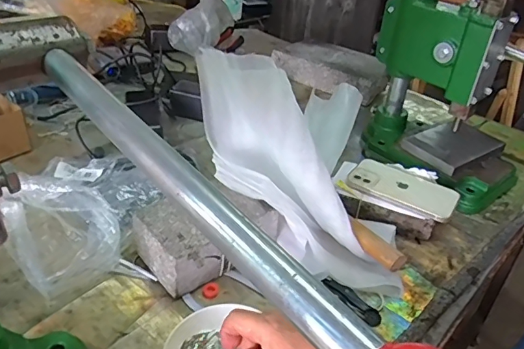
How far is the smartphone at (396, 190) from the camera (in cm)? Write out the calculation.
Edges: (353, 169), (454, 209)
True span across the line of sight ≈ 15.3 cm
Apparent span = √((454 - 353)² + (209 - 169)²) = 109 px
Focal length ≈ 460 px
Distance from the camera = focal length · true span / apparent span = 460 · 15.3 / 109 = 64.6 cm
